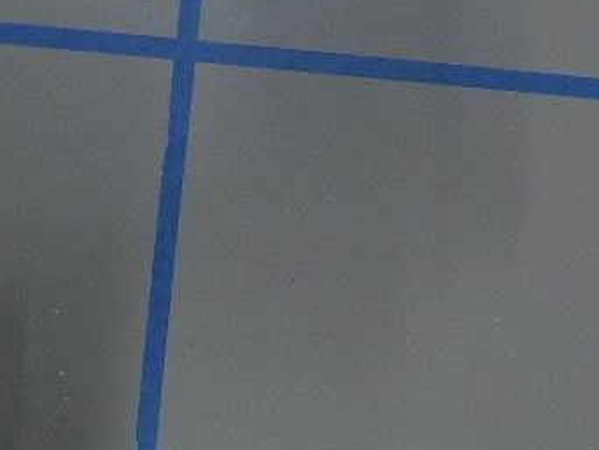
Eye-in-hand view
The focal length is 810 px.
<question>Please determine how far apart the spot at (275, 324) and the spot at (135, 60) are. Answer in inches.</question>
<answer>5.7</answer>
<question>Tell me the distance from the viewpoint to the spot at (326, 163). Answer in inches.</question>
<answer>15.6</answer>
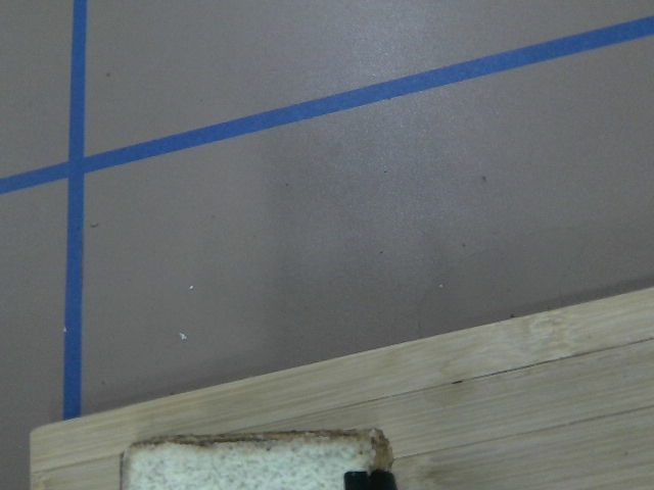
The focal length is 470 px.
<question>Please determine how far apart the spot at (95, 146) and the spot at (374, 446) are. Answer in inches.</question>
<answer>9.2</answer>
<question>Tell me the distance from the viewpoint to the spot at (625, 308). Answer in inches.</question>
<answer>7.4</answer>
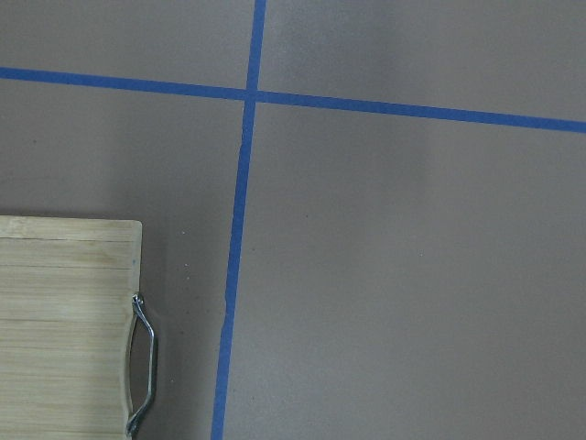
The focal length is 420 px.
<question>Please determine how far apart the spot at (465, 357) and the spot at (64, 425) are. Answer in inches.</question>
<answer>14.1</answer>
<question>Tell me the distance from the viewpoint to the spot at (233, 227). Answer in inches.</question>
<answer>15.2</answer>
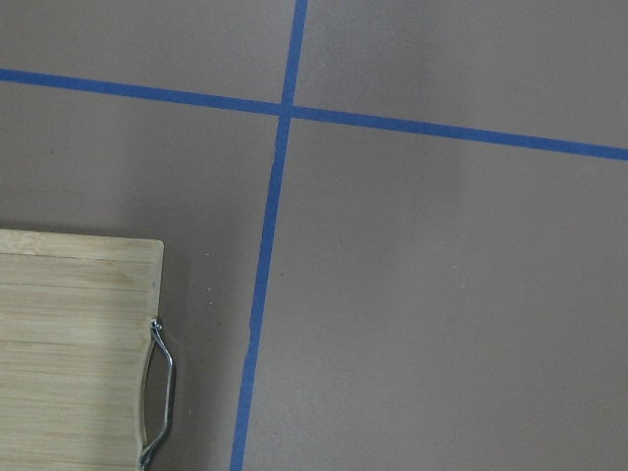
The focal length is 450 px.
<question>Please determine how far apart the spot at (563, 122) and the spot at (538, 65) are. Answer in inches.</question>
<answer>2.2</answer>
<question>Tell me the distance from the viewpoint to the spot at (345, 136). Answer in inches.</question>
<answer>15.4</answer>
